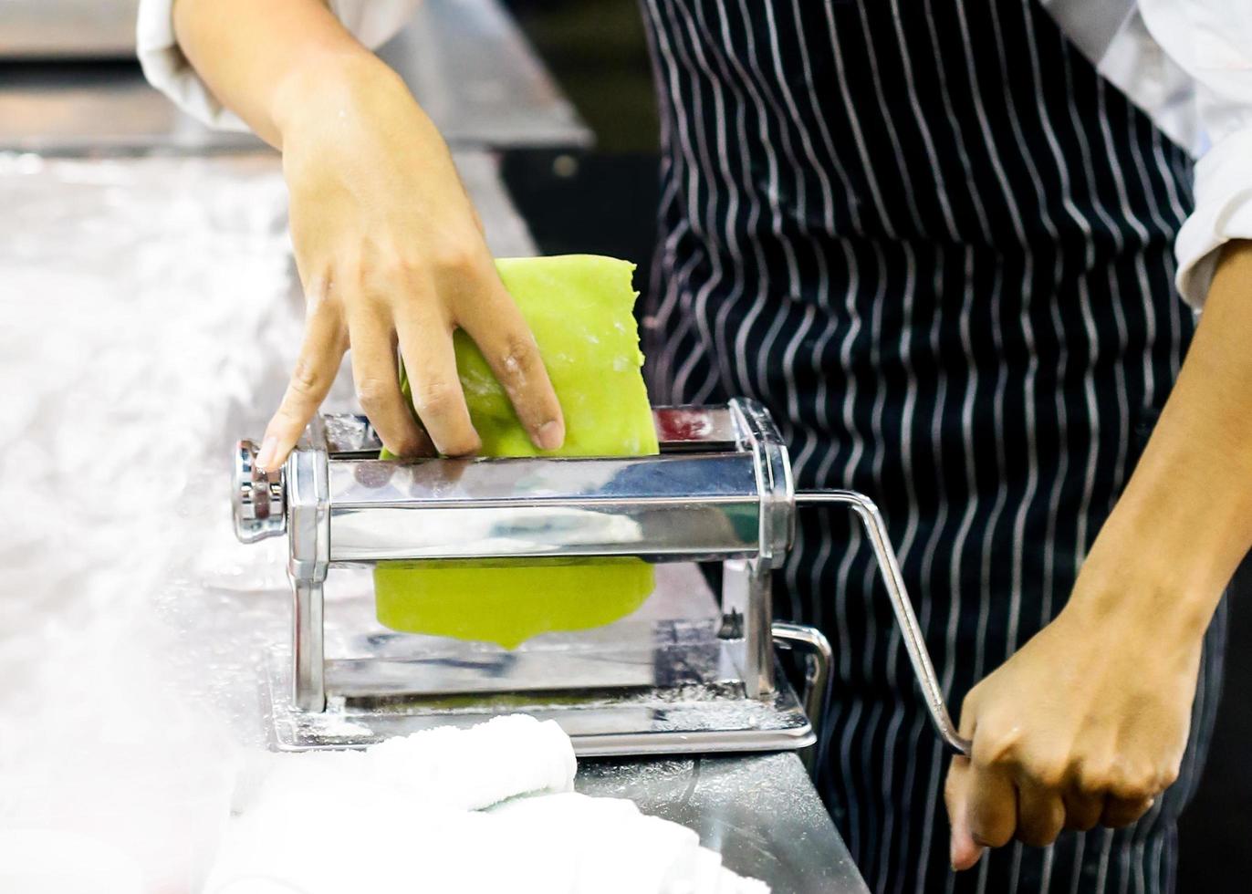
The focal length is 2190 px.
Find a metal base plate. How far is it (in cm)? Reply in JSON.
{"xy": [551, 681], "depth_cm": 87.1}
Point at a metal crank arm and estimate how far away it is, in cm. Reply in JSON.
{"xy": [898, 605], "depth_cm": 85.7}
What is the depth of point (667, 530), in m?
0.839
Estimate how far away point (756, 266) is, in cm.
110.5
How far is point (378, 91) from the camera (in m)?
0.918
